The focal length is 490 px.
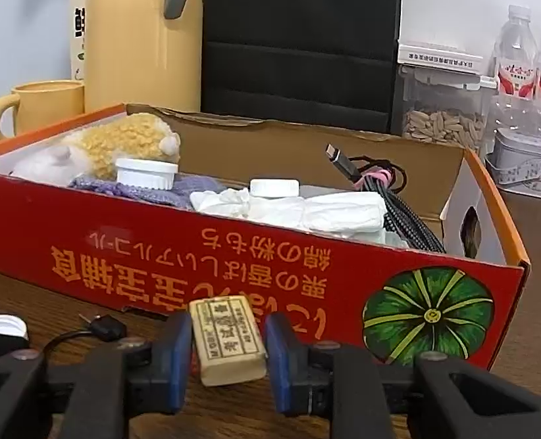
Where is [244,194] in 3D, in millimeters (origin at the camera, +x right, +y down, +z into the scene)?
(-15, -14, 275)

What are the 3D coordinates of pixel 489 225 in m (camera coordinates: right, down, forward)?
(0.128, 0.004, 0.266)

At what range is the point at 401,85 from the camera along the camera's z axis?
0.565 m

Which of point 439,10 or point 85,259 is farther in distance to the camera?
point 439,10

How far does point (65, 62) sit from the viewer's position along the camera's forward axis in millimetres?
814

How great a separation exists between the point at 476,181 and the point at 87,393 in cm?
31.5

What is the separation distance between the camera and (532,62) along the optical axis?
56.4cm

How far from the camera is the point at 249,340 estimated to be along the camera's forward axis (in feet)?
0.445

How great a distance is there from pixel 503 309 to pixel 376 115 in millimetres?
413

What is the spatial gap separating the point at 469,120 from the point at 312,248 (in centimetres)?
40.6

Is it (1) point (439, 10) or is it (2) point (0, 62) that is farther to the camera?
(2) point (0, 62)

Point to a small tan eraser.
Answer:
(228, 341)

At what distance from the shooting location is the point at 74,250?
24.8 centimetres

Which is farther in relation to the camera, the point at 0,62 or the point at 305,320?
the point at 0,62

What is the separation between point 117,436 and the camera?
62mm

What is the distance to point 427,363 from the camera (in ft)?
0.293

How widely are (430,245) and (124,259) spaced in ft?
0.706

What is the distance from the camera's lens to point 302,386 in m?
0.092
